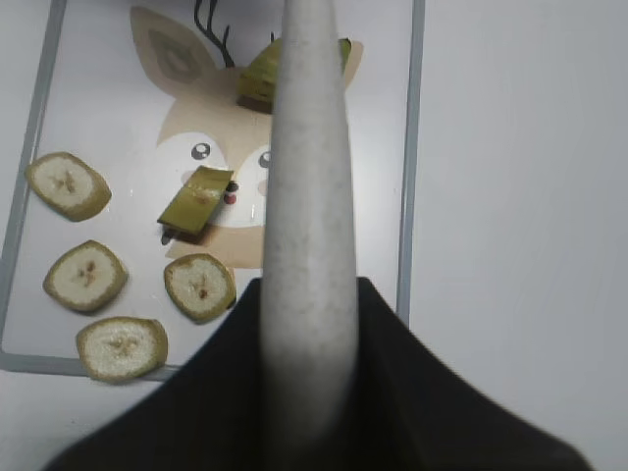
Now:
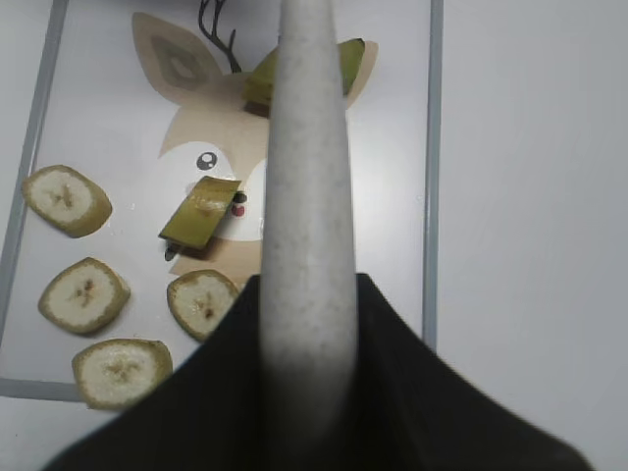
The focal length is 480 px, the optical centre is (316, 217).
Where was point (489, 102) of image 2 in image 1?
[465, 101]
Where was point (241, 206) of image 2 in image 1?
[233, 195]
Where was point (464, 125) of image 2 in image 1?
[442, 122]
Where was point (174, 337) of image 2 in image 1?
[170, 315]
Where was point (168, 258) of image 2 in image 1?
[164, 242]
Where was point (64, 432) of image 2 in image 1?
[66, 402]
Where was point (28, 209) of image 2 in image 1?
[31, 193]
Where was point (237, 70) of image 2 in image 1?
[231, 64]
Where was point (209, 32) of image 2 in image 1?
[204, 28]
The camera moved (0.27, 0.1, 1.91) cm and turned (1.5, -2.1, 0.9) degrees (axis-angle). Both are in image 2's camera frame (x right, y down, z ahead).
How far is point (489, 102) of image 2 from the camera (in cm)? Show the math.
In image 1: (465, 101)
Lens distortion: small
Corrected for the turn = (465, 101) rotated by (-1.5, 2.1, -0.9) degrees = (482, 110)
Disparity in y = 110 − 102 = 8 px, too small to triangulate
Estimated depth ≈ 27.9 cm
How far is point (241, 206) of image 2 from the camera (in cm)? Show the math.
In image 1: (233, 195)
Lens distortion: small
Corrected for the turn = (233, 195) rotated by (-1.5, 2.1, -0.9) degrees = (251, 209)
Disparity in x = 251 − 241 = 10 px
Pixels from centre = 251 − 316 = -65 px
Depth = (focal length × move right − pixels from centre × move ahead) ÷ disparity = (480 × 0.27 − (-65) × 1.91) ÷ 10 = (129.6 − (-124.15)) ÷ 10 = 253.75 ÷ 10 = 25.4 cm
